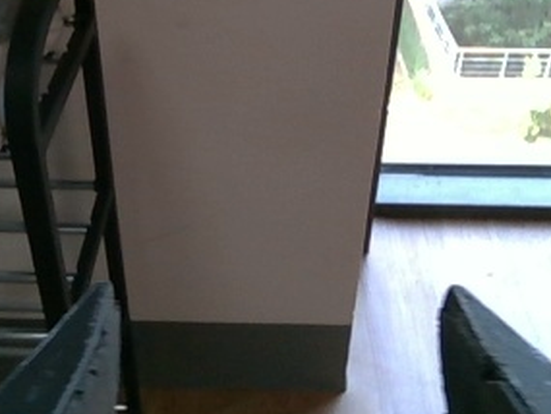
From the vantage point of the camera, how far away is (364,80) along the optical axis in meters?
0.662

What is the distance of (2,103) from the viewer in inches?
16.89

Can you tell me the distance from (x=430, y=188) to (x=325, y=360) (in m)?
0.427

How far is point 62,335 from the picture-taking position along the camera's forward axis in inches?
3.43

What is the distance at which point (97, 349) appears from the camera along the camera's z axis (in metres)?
0.085

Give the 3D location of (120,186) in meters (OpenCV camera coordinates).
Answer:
(-0.145, -0.019, 0.713)

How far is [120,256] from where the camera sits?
29.56 inches

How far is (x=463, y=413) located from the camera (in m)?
0.094

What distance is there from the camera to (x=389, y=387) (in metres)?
0.967

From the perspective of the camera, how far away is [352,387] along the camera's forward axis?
0.963 m

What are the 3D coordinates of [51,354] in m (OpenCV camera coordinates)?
(-0.024, 0.016, 0.084)

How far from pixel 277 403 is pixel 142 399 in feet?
0.526

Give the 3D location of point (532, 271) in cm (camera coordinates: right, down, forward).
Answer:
(36.5, 9.0, 114.1)

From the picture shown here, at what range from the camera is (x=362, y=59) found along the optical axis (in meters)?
0.647

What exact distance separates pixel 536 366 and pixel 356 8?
0.561m
